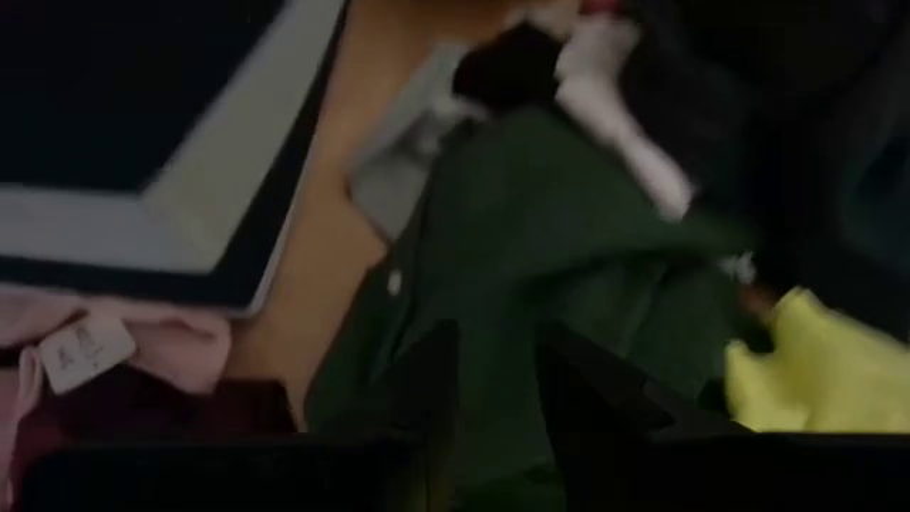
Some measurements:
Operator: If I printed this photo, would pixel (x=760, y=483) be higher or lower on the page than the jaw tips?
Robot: lower
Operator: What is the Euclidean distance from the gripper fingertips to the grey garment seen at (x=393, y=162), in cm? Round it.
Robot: ~23cm
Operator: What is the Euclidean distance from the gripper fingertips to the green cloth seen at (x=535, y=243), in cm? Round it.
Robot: ~11cm
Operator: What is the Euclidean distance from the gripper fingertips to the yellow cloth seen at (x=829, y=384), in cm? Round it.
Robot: ~16cm
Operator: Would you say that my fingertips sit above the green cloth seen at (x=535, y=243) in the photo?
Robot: no
